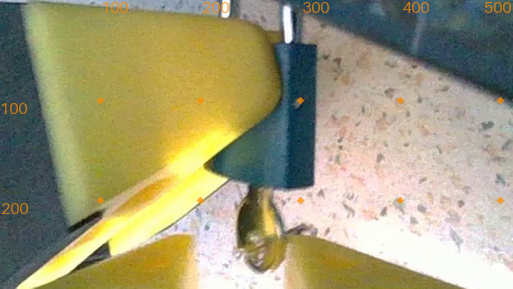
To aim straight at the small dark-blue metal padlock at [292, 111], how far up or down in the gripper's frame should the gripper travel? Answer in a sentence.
The vertical component of the small dark-blue metal padlock at [292, 111]'s offset from the gripper axis, in the wrist image, is 2.9 centimetres up.
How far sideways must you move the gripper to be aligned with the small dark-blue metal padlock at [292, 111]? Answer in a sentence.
Measured sideways from the fingers, the position of the small dark-blue metal padlock at [292, 111] is 0.8 centimetres to the right.
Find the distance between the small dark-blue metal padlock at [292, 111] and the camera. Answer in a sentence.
The small dark-blue metal padlock at [292, 111] appears at a camera distance of 8.4 centimetres.
